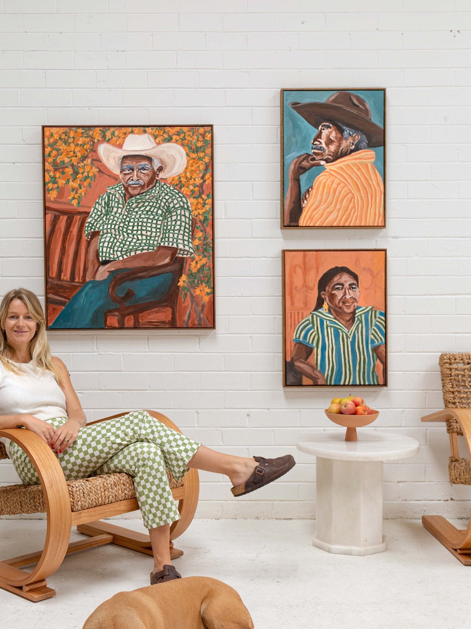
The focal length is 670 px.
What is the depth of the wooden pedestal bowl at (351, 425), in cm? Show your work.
Edges: (324, 411), (379, 412)
Actual size ≈ 24.0 cm
Apparent size = √((379 − 324)² + (412 − 411)²) = 55 px
Depth = focal length × actual size ÷ apparent size = 670 × 24.0 ÷ 55 = 292.4 cm
